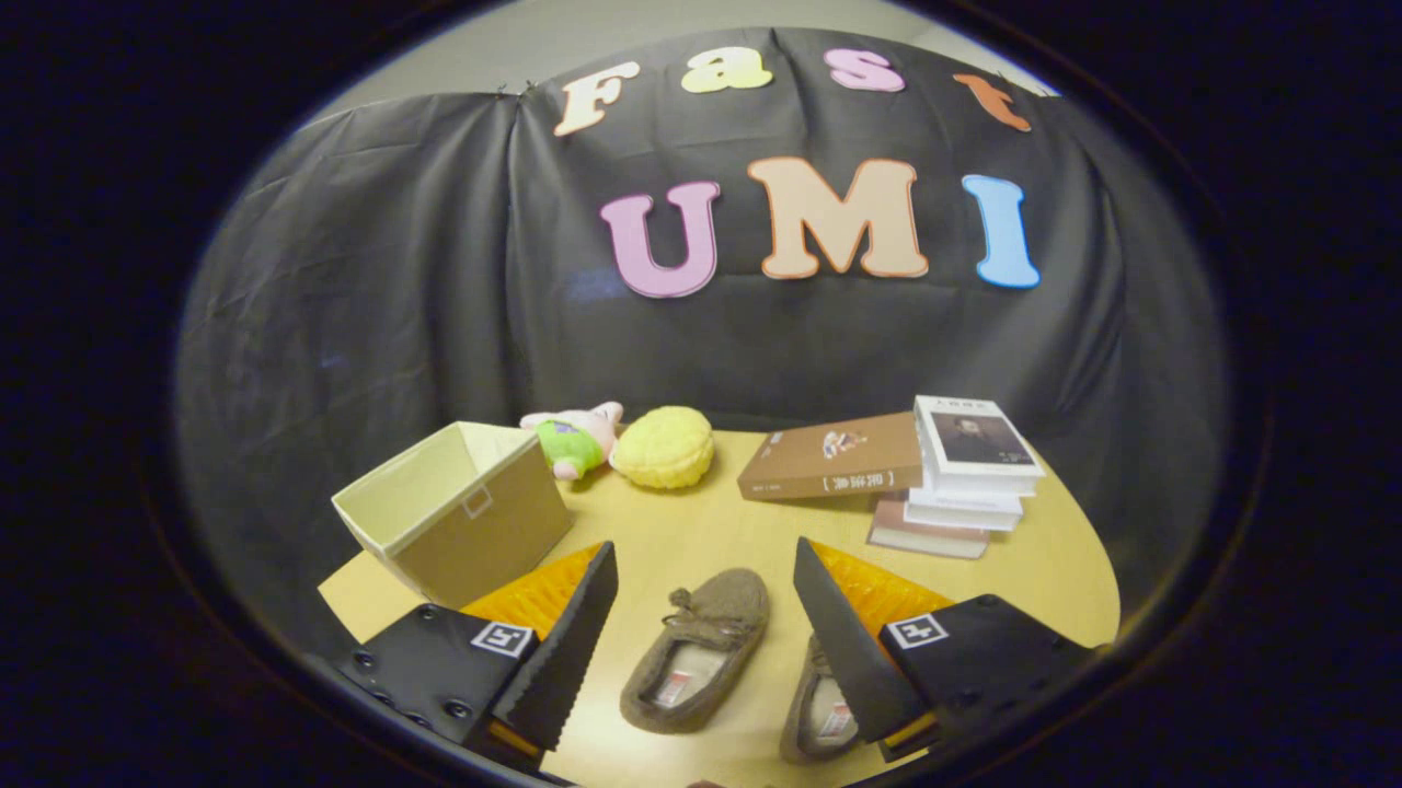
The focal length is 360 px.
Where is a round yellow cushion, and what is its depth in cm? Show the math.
Position in the image: (664, 450)
Endpoints: (615, 447), (713, 447)
Span in the image = 713 - 615 = 98 px
Physical span ≈ 15.2 cm
Distance = focal length × physical span / span in the image = 360 × 15.2 / 98 = 55.8 cm
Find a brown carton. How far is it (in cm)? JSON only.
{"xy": [845, 458], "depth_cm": 46.4}
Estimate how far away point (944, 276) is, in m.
0.576
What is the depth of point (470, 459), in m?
0.496
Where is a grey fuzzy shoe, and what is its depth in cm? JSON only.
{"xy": [703, 652], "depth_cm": 24.2}
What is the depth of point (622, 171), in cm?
69.8
